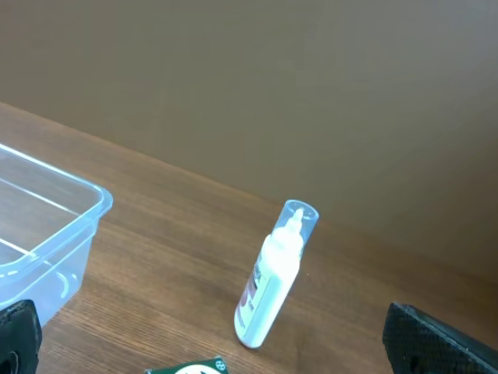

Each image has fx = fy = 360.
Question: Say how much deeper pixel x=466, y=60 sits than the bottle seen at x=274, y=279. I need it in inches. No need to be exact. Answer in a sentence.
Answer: Pixel x=466, y=60 is 8 inches farther back.

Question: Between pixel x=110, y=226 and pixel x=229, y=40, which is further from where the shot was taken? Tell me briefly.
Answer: Farther: pixel x=229, y=40

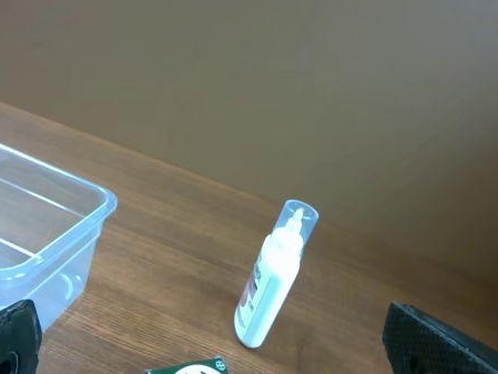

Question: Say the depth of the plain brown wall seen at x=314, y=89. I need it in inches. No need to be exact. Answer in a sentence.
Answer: The depth is 22 inches.

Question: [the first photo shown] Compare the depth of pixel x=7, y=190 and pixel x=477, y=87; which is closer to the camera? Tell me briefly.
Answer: Pixel x=7, y=190.

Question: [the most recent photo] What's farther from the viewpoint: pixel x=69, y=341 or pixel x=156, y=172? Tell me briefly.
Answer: Pixel x=156, y=172, I'd say.

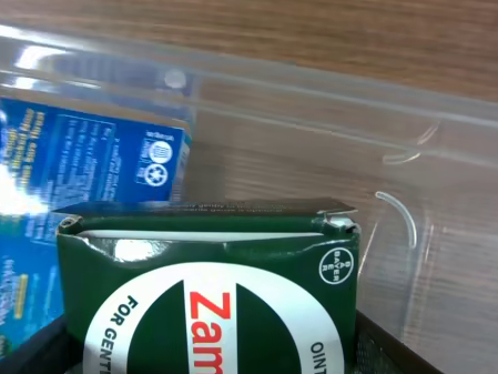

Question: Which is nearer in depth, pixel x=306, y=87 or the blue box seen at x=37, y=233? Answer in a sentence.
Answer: The blue box seen at x=37, y=233 sits closer.

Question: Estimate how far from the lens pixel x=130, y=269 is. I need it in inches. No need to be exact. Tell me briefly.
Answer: Estimated at 3 inches.

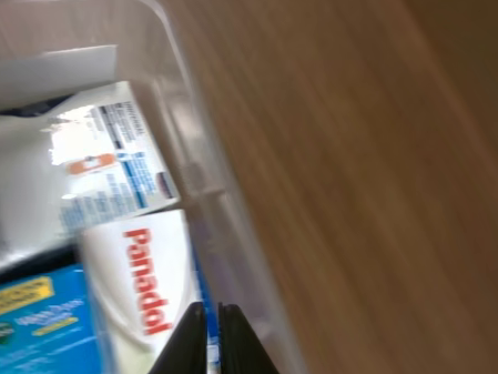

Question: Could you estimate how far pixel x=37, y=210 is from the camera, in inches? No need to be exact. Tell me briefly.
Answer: Depth: 7 inches.

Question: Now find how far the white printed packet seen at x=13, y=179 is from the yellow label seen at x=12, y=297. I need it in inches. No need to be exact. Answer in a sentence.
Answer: My estimate is 2 inches.

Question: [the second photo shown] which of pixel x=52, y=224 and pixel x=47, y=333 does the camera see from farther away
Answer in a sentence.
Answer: I think pixel x=52, y=224.

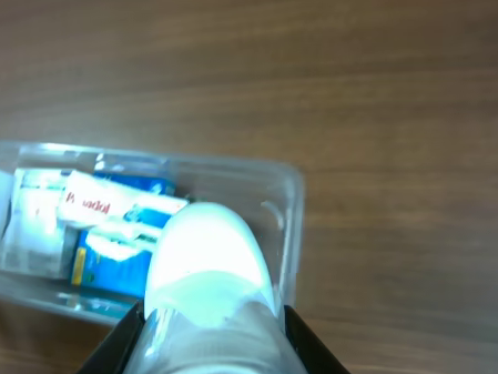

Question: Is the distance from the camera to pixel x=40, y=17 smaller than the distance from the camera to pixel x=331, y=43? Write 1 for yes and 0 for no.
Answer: 0

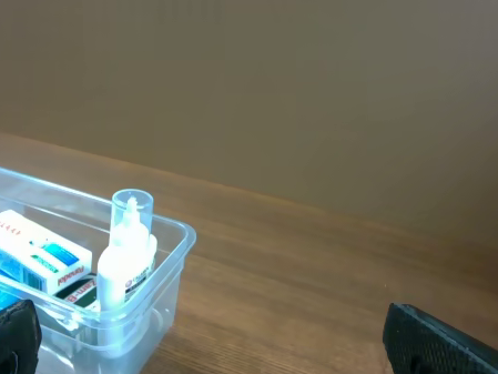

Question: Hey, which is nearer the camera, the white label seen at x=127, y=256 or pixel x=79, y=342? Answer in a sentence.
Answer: Pixel x=79, y=342 sits closer.

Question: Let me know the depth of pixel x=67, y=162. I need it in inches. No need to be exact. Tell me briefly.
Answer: 25 inches.

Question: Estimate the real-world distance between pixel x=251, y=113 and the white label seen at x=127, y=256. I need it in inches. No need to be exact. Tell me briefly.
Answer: Approximately 15 inches.

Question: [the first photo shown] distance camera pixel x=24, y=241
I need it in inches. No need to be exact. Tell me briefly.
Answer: Close to 13 inches.

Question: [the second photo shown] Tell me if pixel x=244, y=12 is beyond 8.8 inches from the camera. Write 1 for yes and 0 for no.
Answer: 1

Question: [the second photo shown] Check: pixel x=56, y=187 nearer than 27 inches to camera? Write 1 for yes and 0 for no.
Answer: 1

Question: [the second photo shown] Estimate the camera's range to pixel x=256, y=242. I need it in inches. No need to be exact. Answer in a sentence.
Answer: The depth is 20 inches.

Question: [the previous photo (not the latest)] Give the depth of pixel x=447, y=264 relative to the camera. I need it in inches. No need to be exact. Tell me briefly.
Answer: 12 inches.

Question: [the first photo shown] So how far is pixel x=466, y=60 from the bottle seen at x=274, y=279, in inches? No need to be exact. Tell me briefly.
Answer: Estimated: 17 inches.

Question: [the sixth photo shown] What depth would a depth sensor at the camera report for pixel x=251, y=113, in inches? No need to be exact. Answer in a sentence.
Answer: The depth is 23 inches.

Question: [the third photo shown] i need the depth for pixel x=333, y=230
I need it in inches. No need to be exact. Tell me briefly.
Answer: Roughly 3 inches from the viewpoint.

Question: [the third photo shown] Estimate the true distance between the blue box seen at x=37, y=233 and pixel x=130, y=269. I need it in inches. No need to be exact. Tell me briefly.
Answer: Looks like 4 inches.

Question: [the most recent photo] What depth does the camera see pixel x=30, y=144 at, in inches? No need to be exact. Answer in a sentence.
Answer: Pixel x=30, y=144 sits about 28 inches away.

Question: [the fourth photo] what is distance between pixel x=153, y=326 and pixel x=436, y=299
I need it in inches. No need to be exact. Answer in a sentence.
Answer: I get 10 inches.

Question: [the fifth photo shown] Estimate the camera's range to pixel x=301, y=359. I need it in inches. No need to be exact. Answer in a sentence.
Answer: Its depth is about 3 inches.

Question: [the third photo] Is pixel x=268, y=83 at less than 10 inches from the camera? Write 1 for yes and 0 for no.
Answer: 1

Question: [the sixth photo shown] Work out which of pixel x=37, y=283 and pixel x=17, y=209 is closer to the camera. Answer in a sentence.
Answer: That's pixel x=37, y=283.

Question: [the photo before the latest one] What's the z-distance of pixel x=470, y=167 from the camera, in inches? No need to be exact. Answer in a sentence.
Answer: I'd say 13 inches.

